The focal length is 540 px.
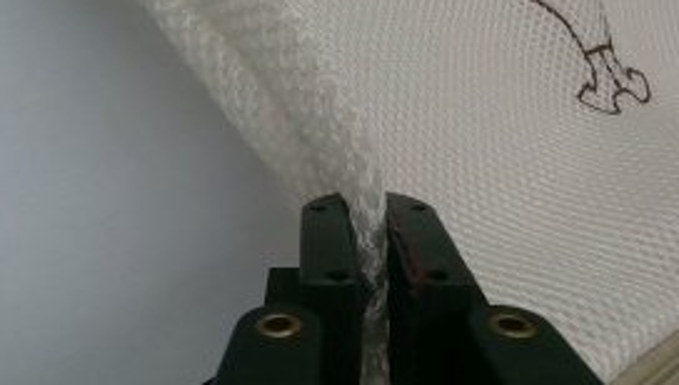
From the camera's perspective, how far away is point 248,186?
0.17 m

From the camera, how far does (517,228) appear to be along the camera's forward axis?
0.579 ft

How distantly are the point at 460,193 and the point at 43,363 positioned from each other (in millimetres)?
128

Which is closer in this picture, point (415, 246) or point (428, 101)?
point (415, 246)

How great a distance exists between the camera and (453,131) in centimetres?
18.4

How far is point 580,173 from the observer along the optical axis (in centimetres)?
19.4

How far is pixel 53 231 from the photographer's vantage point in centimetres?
14.4

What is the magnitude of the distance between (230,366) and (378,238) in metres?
0.05

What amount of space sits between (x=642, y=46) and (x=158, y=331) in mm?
219

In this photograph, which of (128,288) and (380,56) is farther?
(380,56)

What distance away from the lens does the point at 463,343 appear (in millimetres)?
76

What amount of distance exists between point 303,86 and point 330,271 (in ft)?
0.18

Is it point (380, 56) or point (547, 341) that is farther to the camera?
point (380, 56)

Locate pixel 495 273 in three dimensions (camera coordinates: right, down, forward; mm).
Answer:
(47, 25, 165)

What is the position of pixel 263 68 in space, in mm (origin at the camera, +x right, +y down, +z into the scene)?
(-18, -29, 127)

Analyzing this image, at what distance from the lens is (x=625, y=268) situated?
0.17m

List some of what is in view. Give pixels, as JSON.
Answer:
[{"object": "mesh", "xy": [318, 98]}]

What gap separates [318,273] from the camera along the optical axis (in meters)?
0.08
